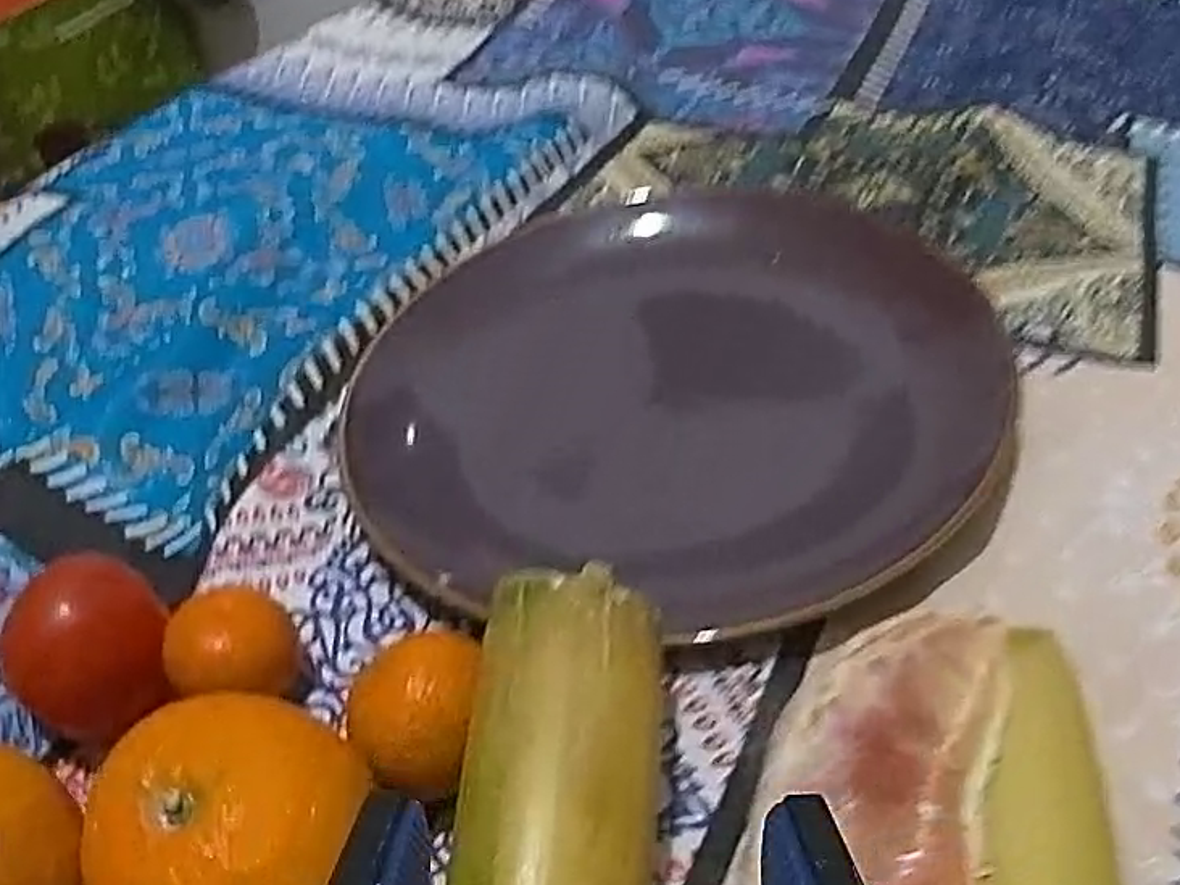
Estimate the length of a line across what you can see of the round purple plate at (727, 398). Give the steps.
Actual size ≈ 18.8 cm
Edge pixels: (342, 460), (1016, 381)
Size in pixels = √((1016 - 342)² + (460 - 381)²) = 679 px
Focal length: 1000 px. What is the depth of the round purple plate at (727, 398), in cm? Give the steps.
Depth = focal length × actual size / size in pixels = 1000 × 18.8 / 679 = 27.7 cm
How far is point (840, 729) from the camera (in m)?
0.183
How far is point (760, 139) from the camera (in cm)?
41.6
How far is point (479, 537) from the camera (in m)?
0.258
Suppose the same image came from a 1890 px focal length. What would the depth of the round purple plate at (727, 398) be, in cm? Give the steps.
Depth = focal length × actual size / size in pixels = 1890 × 18.8 / 679 = 52.3 cm
